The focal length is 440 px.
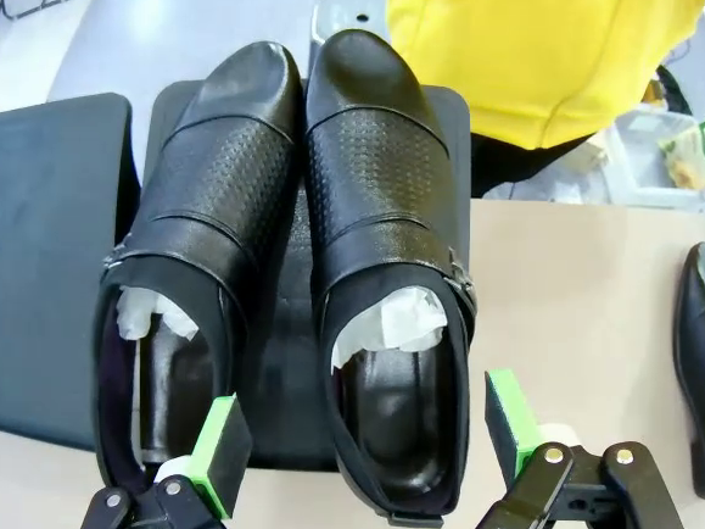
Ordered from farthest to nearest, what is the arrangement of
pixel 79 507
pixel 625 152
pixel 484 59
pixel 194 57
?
pixel 194 57 → pixel 625 152 → pixel 484 59 → pixel 79 507

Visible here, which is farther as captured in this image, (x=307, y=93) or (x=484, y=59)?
(x=484, y=59)

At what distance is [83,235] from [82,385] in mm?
104

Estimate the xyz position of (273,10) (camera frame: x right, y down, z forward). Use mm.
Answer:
(-337, -1076, 1644)

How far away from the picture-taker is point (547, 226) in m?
0.383

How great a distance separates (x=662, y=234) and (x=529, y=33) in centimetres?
25.5

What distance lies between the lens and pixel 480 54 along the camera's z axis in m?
0.442

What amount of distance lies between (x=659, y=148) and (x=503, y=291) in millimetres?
1607

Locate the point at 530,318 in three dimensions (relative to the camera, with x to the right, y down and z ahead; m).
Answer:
(0.154, 0.047, 0.359)

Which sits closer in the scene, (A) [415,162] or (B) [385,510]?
(B) [385,510]

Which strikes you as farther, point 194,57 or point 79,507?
point 194,57

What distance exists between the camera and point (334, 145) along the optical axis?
21.3 cm

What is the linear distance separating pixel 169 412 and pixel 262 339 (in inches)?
2.95

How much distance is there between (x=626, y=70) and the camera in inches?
15.97

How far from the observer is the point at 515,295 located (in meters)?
0.364

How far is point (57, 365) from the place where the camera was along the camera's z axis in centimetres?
26.0

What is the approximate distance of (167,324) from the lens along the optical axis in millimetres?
222

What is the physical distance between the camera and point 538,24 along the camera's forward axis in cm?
38.1

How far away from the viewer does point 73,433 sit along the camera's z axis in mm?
256

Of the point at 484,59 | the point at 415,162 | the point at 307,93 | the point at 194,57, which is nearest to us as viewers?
the point at 415,162

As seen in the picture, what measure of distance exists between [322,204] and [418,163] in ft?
0.164

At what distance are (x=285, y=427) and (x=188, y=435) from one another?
6.6 centimetres

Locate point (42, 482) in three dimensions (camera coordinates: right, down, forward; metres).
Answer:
(-0.287, 0.200, 0.300)
